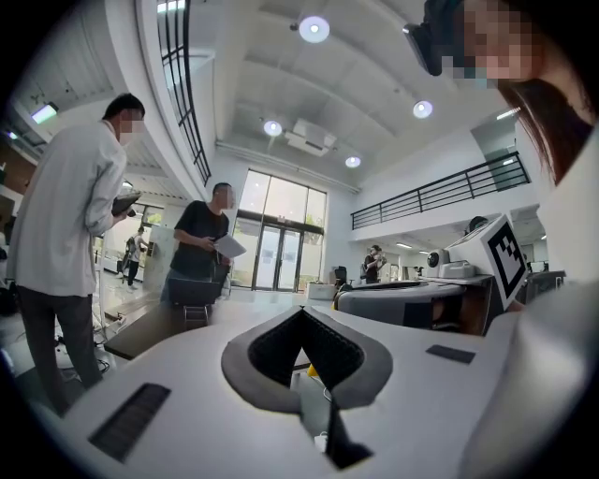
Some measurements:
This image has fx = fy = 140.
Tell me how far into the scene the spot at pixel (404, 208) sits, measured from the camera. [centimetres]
393.0 centimetres.
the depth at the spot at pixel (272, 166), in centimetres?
506.3 centimetres.
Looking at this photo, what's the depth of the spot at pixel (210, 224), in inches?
45.4 inches.
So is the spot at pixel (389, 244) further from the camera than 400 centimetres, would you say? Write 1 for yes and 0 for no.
1
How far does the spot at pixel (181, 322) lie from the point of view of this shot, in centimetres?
49.6 centimetres.
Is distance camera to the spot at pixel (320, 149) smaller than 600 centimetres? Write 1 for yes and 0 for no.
1
